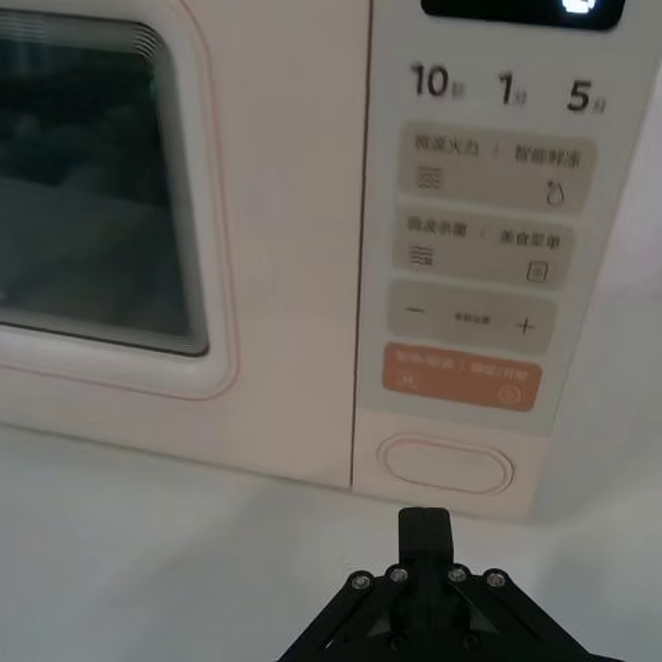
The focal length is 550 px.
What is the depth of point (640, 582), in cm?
23.7
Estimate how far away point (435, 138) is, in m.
0.162
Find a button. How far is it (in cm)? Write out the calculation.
Location: (448, 465)
Opposite edges: (377, 453), (511, 475)
Span in the image = sqrt((511 - 377)^2 + (475 - 453)^2) = 136 px
Actual span ≈ 5.8 cm
Depth = focal length * actual span / span in the image = 550 * 5.8 / 136 = 23.5 cm
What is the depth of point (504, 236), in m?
0.174
